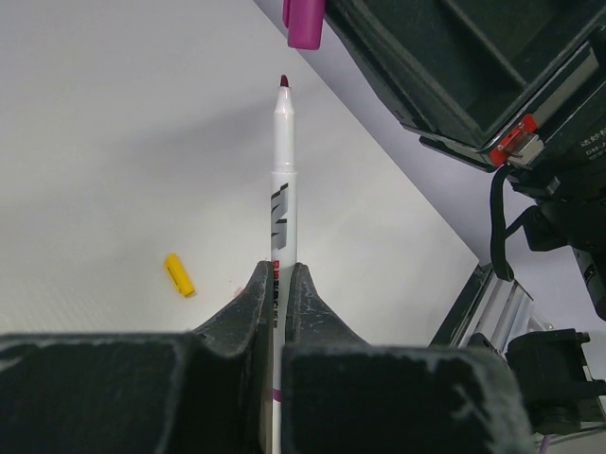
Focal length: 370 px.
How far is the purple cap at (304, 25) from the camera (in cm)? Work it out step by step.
Real span: about 1.2 cm
Opposite edges: (285, 25), (322, 25)
Span in the image = 322 - 285 = 37 px
Distance = focal length * real span / span in the image = 370 * 1.2 / 37 = 12.0 cm
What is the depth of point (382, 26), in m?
0.11
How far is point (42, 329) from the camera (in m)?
0.27
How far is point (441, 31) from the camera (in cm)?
11.7
